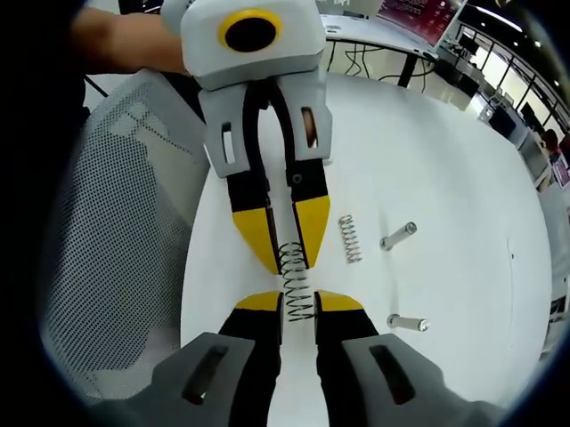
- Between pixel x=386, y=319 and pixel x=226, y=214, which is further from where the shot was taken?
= pixel x=226, y=214
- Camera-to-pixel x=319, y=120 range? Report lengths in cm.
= 10.4
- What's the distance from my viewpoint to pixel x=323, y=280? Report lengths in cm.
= 18.2
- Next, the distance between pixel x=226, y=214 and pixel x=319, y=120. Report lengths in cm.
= 15.6
